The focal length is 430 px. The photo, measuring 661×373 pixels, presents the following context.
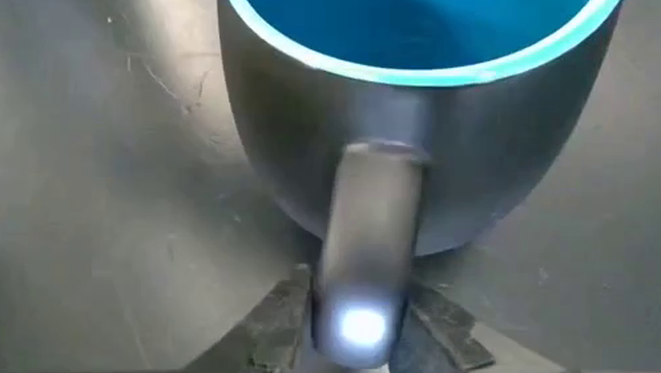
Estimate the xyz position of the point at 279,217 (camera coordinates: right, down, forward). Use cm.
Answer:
(-2.1, 1.3, 17.4)

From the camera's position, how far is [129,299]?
158 mm

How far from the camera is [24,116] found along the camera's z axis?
198mm

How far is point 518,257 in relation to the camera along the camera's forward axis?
0.17 meters

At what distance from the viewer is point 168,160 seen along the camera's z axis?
0.19 meters

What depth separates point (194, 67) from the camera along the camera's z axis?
0.698 feet

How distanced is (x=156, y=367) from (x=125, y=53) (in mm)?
155

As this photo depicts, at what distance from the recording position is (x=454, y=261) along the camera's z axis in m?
0.17

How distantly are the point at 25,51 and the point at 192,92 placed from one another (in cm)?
9.7

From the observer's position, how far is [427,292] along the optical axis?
0.09 meters

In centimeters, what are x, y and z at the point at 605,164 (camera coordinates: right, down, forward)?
(11.6, -0.9, 18.8)

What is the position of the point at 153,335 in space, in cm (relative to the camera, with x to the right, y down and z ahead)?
(-6.5, 5.4, 15.2)

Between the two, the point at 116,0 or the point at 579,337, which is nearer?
the point at 579,337

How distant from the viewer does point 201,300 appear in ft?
0.52

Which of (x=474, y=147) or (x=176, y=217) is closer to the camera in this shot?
(x=474, y=147)

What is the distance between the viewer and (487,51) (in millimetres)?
144

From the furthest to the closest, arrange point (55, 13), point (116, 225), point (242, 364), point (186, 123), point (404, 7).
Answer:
point (55, 13), point (186, 123), point (116, 225), point (404, 7), point (242, 364)

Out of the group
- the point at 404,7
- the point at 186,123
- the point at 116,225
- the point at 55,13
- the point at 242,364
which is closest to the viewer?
the point at 242,364

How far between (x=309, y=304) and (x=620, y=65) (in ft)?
0.68

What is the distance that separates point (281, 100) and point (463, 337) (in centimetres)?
5.7

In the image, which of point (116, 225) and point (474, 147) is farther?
point (116, 225)

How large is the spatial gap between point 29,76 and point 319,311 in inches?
8.30

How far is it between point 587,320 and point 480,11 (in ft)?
0.38
